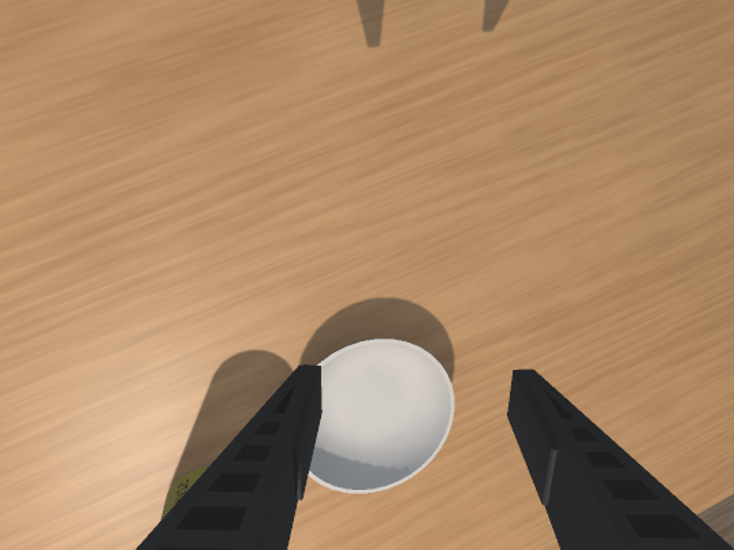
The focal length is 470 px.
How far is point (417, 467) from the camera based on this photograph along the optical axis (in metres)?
0.346

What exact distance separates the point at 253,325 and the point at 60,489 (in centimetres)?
16.6

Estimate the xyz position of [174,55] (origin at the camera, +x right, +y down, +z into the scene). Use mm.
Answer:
(-109, -124, 275)

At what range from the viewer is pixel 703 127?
1.208 ft

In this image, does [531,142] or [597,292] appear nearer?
[531,142]

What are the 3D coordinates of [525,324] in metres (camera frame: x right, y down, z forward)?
(0.128, 0.040, 0.373)

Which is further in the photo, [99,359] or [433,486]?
[433,486]

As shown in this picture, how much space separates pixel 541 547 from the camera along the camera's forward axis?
43.7cm

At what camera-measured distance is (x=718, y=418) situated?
17.83 inches

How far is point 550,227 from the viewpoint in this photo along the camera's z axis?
0.357 meters

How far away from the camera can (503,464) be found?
0.401 metres

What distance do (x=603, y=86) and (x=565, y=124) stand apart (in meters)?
0.040

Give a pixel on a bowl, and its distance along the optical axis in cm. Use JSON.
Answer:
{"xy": [380, 415], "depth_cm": 35.6}

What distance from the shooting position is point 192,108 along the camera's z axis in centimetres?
28.3

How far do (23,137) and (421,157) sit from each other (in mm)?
231

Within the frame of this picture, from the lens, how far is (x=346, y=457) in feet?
1.148

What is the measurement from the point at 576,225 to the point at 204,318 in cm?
28.3

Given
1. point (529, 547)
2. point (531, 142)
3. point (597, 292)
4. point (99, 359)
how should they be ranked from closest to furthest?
1. point (99, 359)
2. point (531, 142)
3. point (597, 292)
4. point (529, 547)
